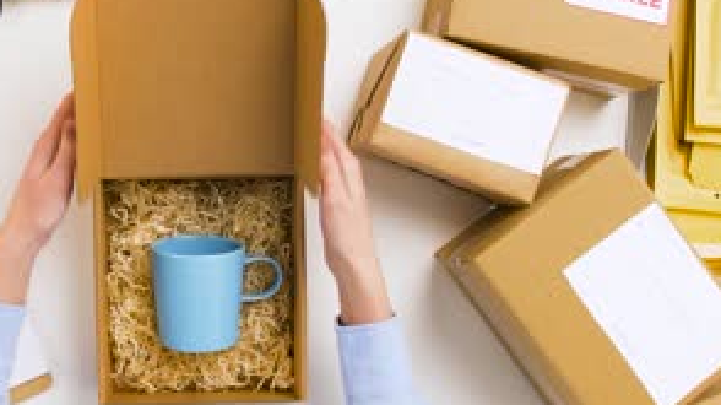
<question>is the small cardboard box seen at (599,300) thinner than 10 centimeters across
A: No
B: Yes</question>
<answer>A</answer>
<question>In this picture, how far from the camera is the small cardboard box seen at (599,300)?
A: 110.3 centimeters
B: 55.8 centimeters</question>
<answer>A</answer>
